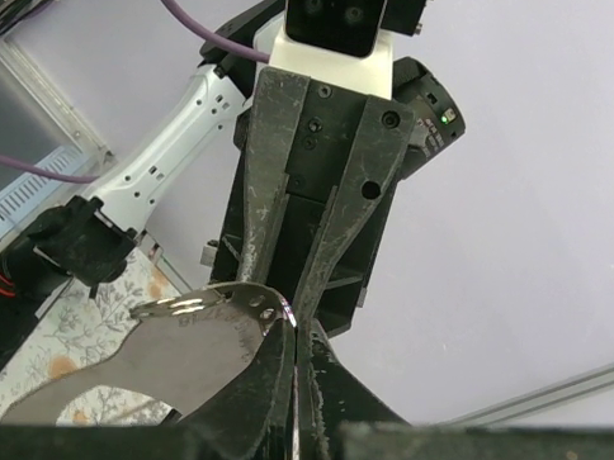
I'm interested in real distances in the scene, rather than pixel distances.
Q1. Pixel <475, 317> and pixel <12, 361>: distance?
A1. approximately 71.2 cm

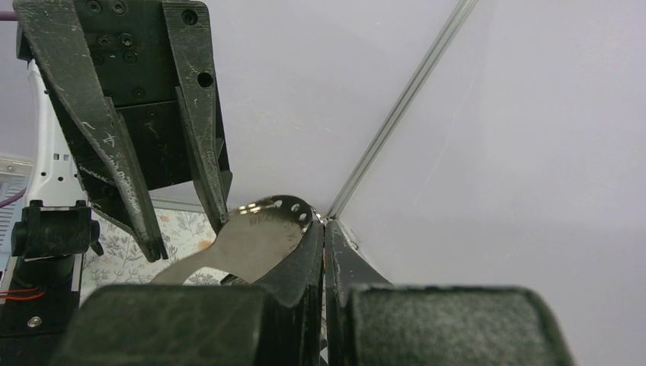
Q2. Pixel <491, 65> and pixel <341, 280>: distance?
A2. approximately 89.0 cm

